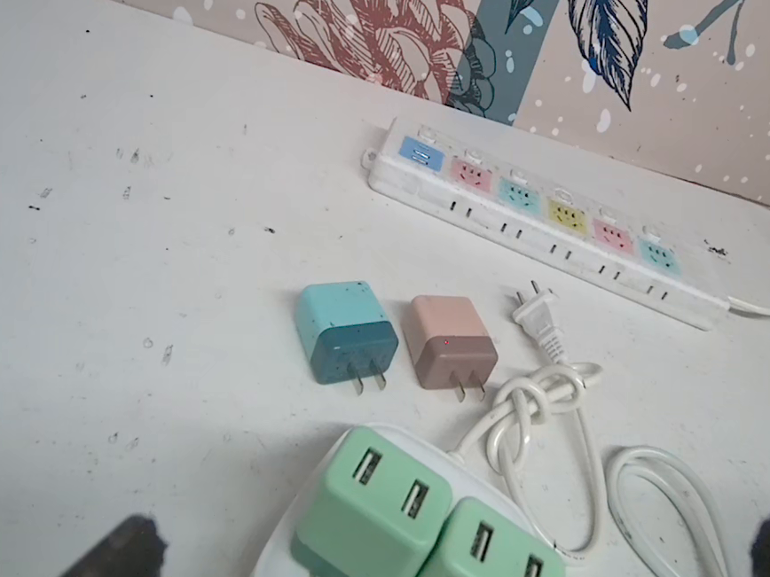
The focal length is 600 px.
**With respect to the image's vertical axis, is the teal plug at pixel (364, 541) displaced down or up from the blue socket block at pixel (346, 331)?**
down

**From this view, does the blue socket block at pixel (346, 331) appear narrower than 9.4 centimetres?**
yes

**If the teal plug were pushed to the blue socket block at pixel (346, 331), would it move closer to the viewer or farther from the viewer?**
farther

